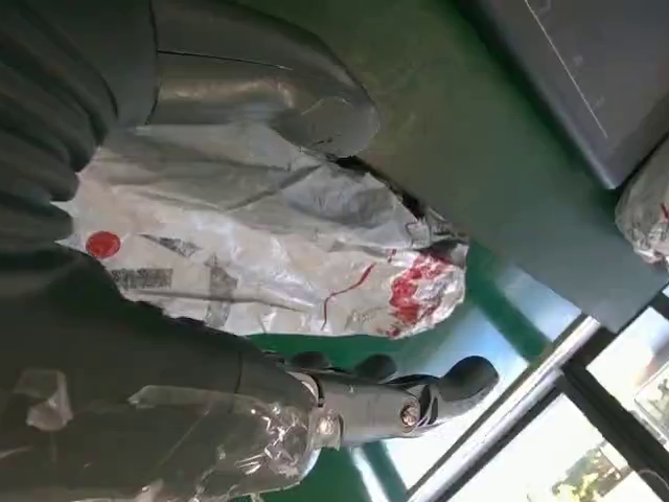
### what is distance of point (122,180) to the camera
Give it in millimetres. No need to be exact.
241 millimetres

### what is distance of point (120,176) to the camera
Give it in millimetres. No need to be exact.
240 millimetres

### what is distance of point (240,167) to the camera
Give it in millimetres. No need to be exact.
261 millimetres

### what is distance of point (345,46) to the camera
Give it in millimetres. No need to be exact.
263 millimetres

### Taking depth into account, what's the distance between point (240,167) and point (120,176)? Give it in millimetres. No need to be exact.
60 millimetres

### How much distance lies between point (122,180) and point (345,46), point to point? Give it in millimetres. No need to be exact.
143 millimetres

